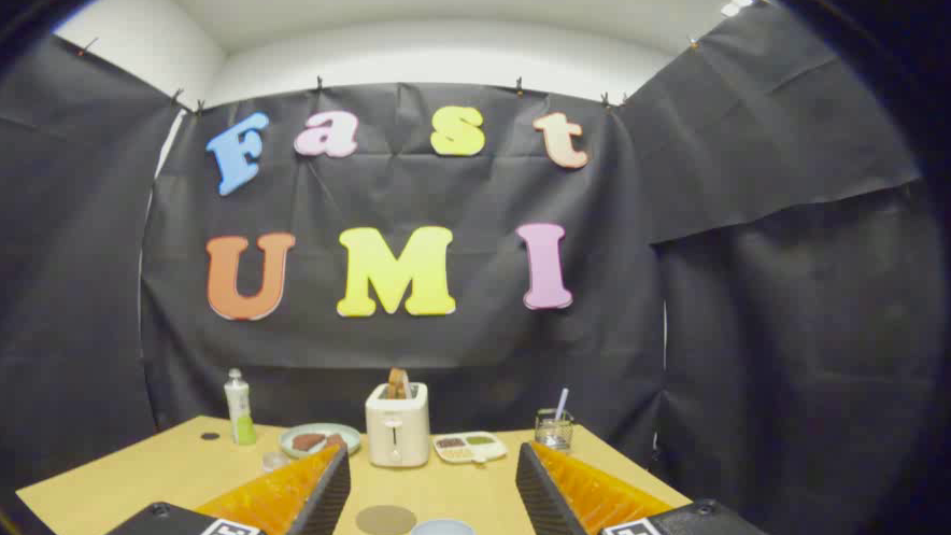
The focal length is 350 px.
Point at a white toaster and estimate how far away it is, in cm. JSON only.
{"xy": [397, 417], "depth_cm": 65.6}
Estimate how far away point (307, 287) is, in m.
0.972
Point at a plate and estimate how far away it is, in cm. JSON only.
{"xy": [339, 427], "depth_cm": 80.7}
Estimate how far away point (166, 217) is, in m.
0.882
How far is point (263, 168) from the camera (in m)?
0.978
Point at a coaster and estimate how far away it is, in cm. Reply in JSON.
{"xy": [387, 519], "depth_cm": 42.6}
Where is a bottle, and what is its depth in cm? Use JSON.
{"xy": [239, 393], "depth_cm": 70.4}
